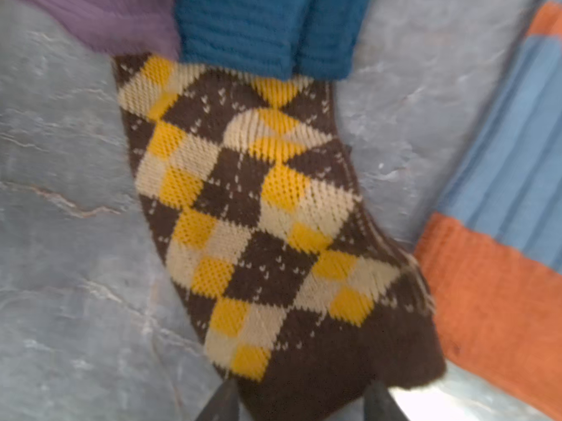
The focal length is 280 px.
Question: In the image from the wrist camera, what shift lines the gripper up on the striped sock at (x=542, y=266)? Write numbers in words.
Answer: right by eight centimetres and up by four centimetres

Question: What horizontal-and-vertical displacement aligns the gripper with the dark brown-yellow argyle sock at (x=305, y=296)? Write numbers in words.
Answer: right by zero centimetres and up by three centimetres

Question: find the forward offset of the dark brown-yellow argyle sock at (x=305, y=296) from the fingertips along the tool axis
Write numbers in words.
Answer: one centimetre

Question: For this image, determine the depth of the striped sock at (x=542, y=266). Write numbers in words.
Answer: nine centimetres

